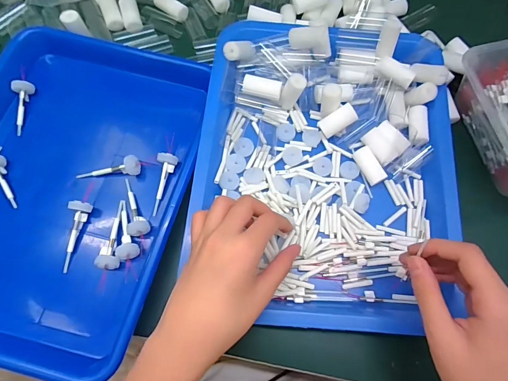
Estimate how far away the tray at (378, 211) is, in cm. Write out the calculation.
Edge pixels: (293, 24), (293, 327)
Physical size ≈ 31.6 cm
Size in pixels = 327 − 24 = 303 px
Focal length ≈ 330 px
Depth = focal length × physical size / size in pixels = 330 × 31.6 / 303 = 34.4 cm
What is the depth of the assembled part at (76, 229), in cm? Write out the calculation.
Edge pixels: (91, 204), (63, 273)
Physical size ≈ 7.3 cm
Size in pixels = √((91 − 63)² + (273 − 204)²) = 74 px
Depth = focal length × physical size / size in pixels = 330 × 7.3 / 74 = 32.6 cm
